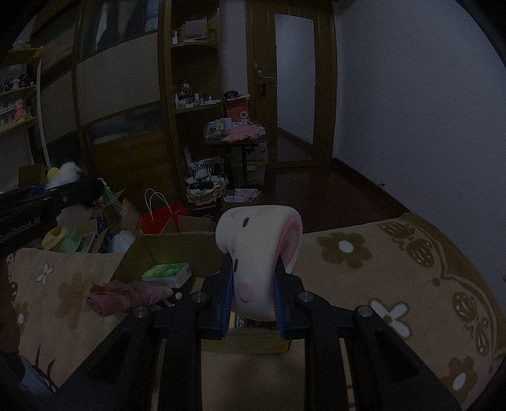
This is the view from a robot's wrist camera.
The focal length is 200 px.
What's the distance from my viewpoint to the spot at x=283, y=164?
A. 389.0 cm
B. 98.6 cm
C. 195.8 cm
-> C. 195.8 cm
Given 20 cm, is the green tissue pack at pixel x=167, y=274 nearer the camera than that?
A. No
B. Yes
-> A. No
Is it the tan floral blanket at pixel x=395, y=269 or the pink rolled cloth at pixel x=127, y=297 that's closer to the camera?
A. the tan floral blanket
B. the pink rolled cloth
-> B. the pink rolled cloth
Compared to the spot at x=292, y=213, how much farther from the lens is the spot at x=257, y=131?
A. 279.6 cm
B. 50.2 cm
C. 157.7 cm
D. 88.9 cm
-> D. 88.9 cm
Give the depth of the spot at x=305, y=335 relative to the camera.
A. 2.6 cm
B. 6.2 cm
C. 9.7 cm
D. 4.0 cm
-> B. 6.2 cm
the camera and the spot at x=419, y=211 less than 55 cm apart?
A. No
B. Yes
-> A. No
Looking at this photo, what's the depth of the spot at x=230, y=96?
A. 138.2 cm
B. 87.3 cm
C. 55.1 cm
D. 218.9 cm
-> A. 138.2 cm
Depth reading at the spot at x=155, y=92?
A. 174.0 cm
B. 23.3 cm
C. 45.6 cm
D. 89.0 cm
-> D. 89.0 cm
